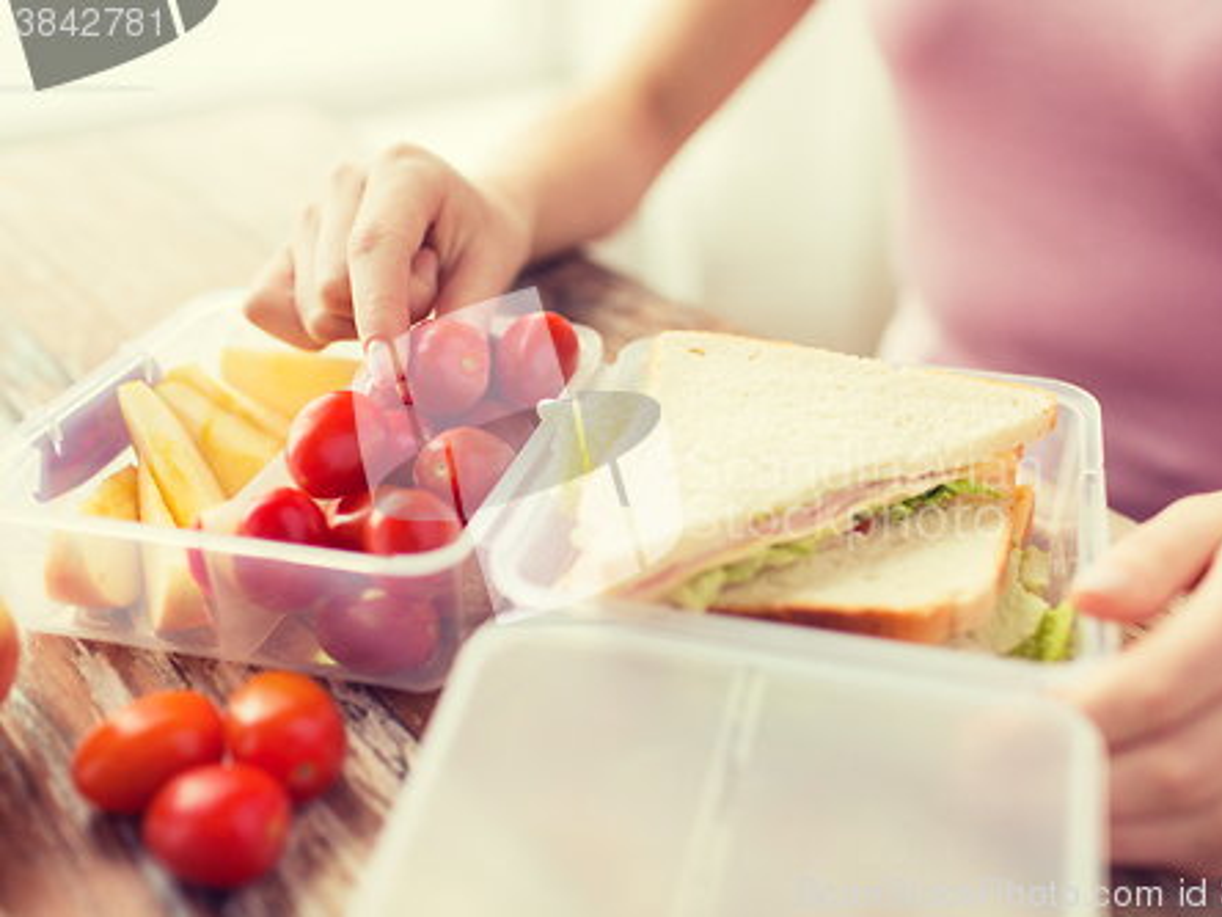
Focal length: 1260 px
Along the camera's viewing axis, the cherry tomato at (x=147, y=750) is 26.1 cm out.
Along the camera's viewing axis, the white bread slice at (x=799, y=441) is 33.0 cm out.
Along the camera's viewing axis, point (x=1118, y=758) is 24.7 cm out.
